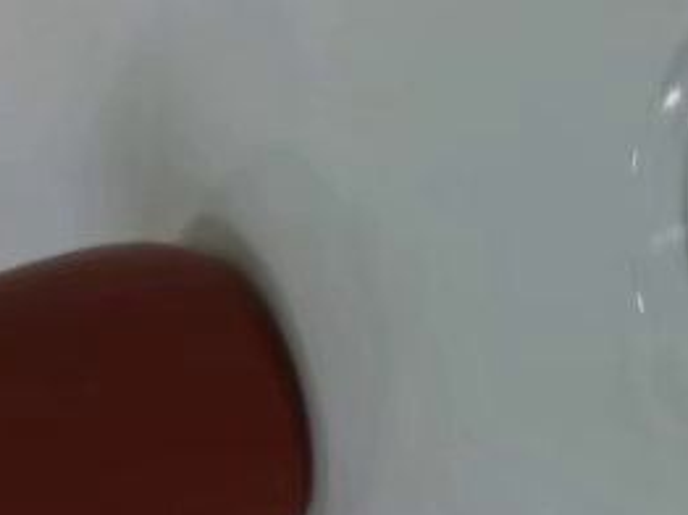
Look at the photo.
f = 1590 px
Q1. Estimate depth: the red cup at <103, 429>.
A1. 36.0 cm

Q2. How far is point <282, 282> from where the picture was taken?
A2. 38.4 cm

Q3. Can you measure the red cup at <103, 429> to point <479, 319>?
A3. 9.6 cm

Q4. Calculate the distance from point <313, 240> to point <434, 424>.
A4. 5.6 cm

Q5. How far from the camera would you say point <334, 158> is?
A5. 34.9 cm

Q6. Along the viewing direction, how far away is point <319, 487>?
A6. 39.1 cm

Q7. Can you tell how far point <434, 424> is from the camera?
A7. 33.5 cm

